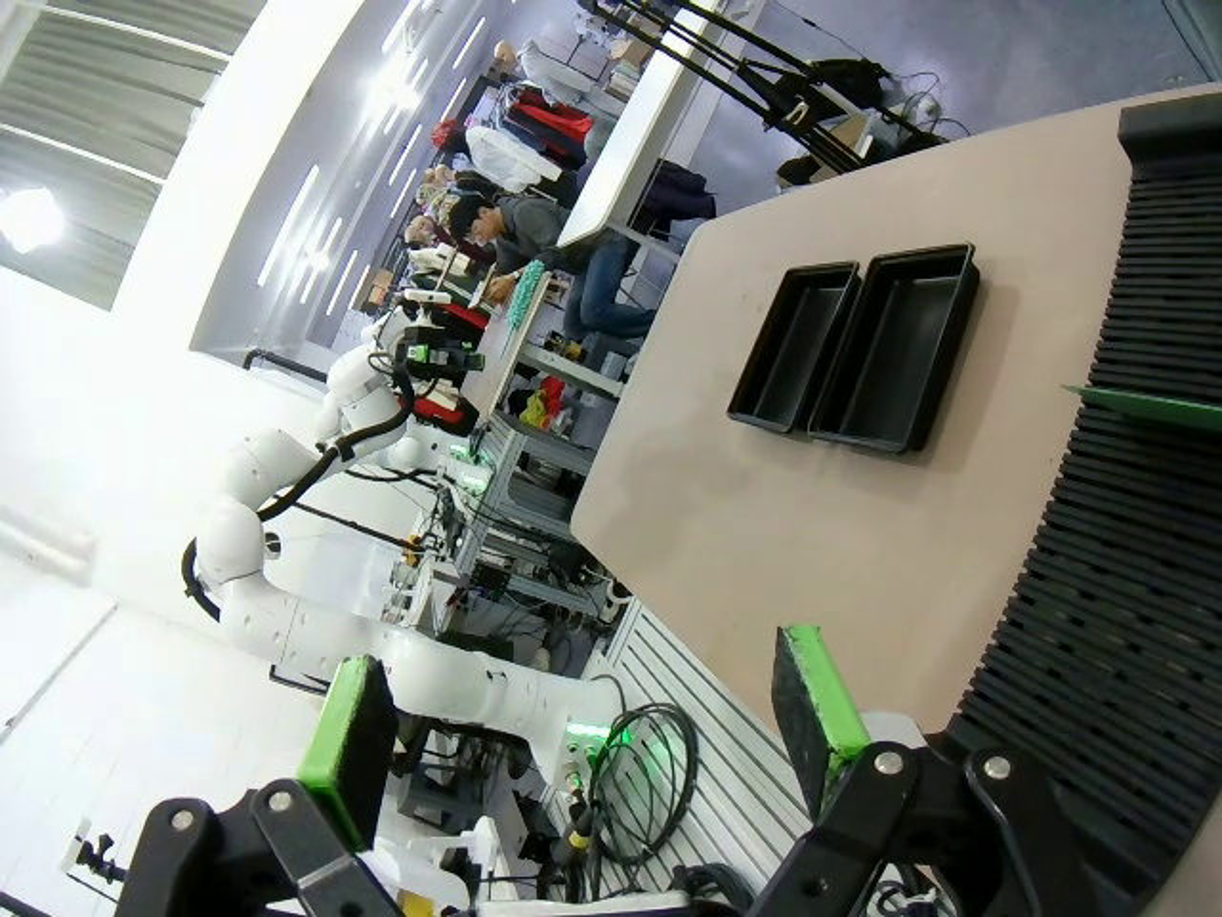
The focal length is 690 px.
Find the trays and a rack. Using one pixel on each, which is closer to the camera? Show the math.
Trays: at (793, 344), depth ≈ 75.1 cm
Rack: at (1127, 612), depth ≈ 29.7 cm
Depths: 29.7 < 75.1
Closer: rack
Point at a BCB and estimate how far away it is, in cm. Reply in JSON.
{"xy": [1146, 405], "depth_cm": 29.9}
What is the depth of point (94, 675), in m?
2.978
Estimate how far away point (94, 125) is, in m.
3.062
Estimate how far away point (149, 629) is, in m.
3.622
